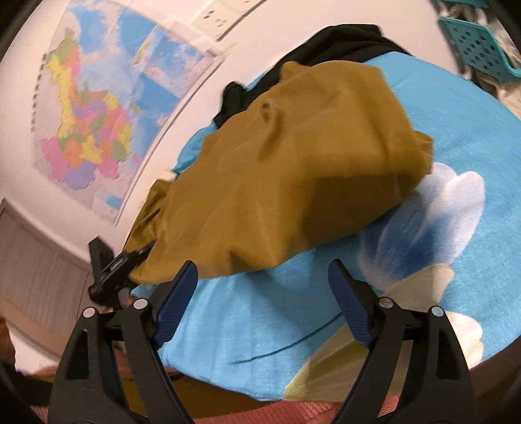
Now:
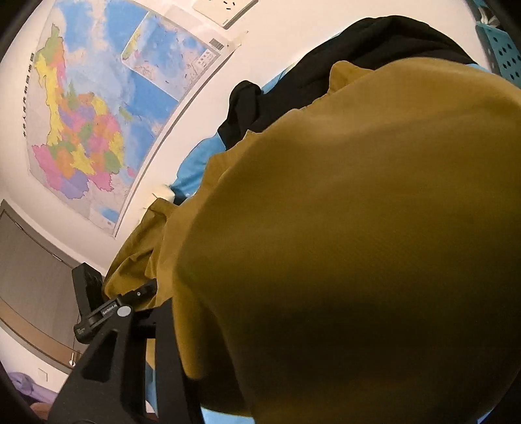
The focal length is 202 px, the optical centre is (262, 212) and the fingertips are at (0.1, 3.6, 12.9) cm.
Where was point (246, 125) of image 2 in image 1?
[232, 114]
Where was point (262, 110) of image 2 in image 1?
[244, 103]
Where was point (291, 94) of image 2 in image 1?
[263, 89]
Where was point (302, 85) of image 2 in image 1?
[271, 82]
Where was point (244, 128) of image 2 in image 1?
[231, 116]
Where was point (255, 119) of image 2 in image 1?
[239, 110]
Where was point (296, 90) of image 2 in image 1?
[266, 86]
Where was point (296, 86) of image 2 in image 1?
[267, 83]
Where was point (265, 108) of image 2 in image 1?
[246, 101]
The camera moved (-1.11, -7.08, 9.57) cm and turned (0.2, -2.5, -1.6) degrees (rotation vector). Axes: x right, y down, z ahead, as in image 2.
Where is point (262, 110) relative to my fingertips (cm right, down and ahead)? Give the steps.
Same point in image 1: (244, 103)
Lens distortion: too large to triangulate
Depth ≈ 29.8 cm
Right of the camera ≈ 0.1 cm
Down from the camera ≈ -16.6 cm
Offset = (right, down, depth) - fingertips = (0.1, -16.6, 29.8) - (0.1, 3.6, 12.9) = (0.0, -20.2, 16.9) cm
If I closed now, would that point be between the fingertips? no
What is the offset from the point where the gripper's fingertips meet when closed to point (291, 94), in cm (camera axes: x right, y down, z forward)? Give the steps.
Same point in image 1: (263, 89)
Lens distortion: too large to triangulate
Depth ≈ 25.8 cm
Right of the camera ≈ 4.3 cm
Down from the camera ≈ -17.4 cm
Offset = (right, down, depth) - fingertips = (4.3, -17.4, 25.8) - (0.1, 3.6, 12.9) = (4.2, -21.0, 12.9) cm
If I closed now, would that point be between the fingertips? no
